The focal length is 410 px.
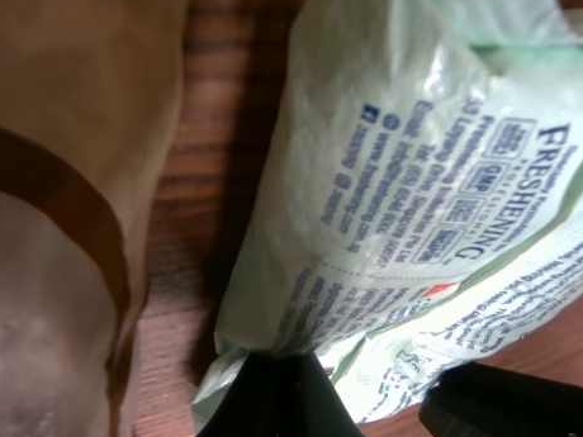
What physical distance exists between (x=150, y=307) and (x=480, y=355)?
0.078 m

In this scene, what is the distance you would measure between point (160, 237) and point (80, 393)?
28 millimetres

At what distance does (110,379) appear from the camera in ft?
0.238

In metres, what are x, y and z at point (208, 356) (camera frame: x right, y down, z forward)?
(-0.020, 0.034, 0.101)

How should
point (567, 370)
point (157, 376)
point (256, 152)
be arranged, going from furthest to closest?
1. point (567, 370)
2. point (157, 376)
3. point (256, 152)

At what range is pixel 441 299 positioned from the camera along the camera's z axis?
0.277ft

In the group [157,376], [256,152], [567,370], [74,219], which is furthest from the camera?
[567,370]

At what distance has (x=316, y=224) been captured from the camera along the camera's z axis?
0.204 feet

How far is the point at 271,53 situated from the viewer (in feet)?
0.202

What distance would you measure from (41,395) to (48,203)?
1.28 inches

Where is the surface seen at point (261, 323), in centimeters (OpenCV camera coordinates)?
(-0.6, 2.0, 7.8)

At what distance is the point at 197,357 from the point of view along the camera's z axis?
99mm

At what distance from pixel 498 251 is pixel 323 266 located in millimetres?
31

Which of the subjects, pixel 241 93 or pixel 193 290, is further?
pixel 193 290

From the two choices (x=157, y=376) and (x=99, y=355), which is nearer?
(x=99, y=355)

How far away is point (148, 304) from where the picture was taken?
83 mm

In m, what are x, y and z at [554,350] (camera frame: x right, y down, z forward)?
(0.122, 0.061, 0.192)

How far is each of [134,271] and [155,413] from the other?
0.059 meters

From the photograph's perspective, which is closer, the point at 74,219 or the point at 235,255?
the point at 74,219

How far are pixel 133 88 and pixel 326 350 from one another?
0.065m

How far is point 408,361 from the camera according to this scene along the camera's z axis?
0.097 metres

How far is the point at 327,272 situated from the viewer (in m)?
0.066

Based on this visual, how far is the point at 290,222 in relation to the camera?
0.064 meters
